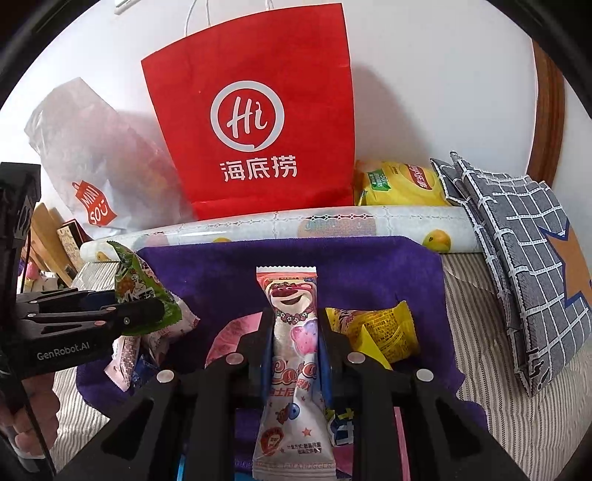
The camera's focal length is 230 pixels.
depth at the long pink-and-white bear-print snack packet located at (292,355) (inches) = 3.5
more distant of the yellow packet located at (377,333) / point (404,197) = point (404,197)
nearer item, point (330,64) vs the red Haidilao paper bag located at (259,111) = point (330,64)
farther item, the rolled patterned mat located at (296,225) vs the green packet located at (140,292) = rolled patterned mat
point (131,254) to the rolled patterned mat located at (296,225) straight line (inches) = 6.3
